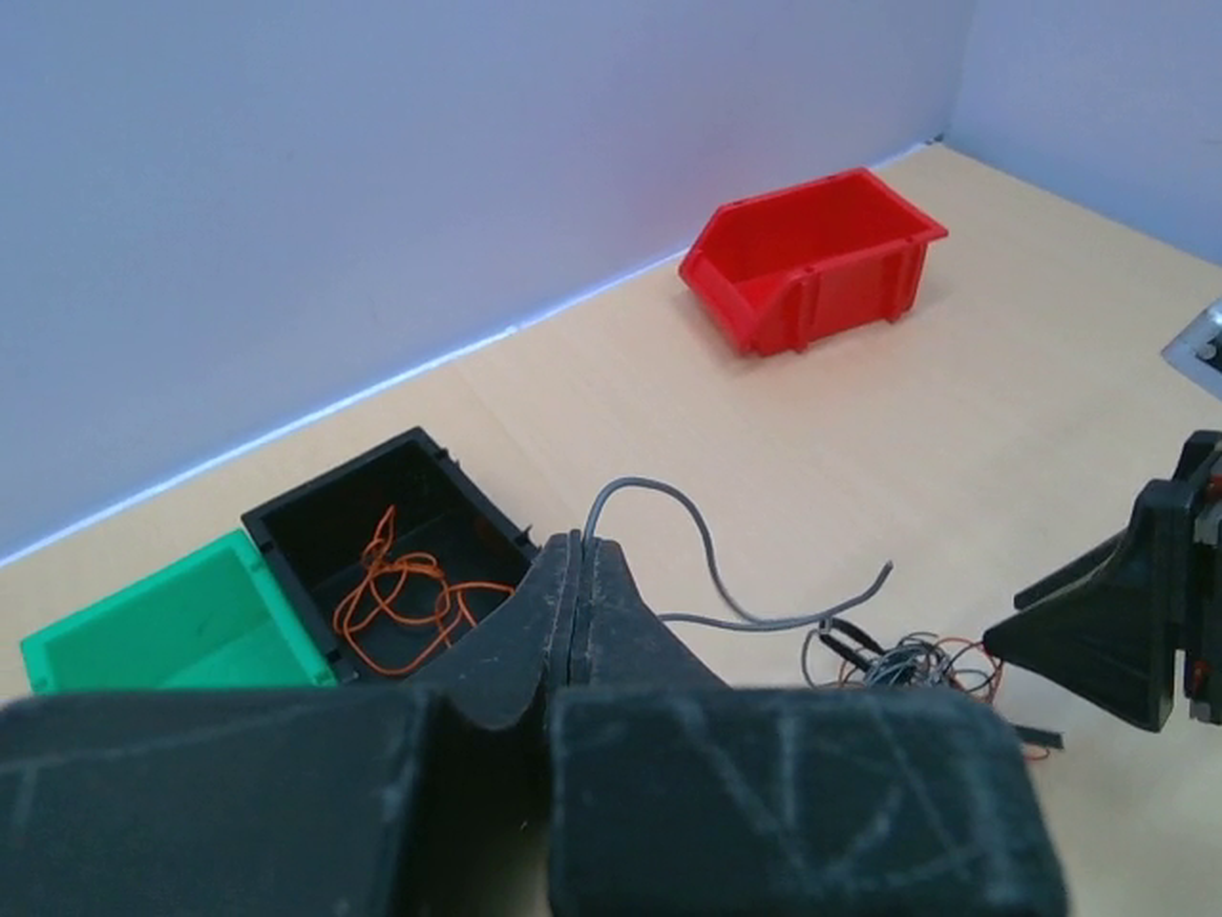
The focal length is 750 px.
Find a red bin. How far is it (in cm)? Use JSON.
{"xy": [766, 268], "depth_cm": 67.7}
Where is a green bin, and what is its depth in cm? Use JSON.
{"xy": [210, 621], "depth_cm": 44.4}
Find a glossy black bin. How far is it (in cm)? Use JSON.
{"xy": [312, 533], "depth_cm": 45.7}
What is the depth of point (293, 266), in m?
0.53
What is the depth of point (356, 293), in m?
0.56
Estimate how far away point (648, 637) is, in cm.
9.2
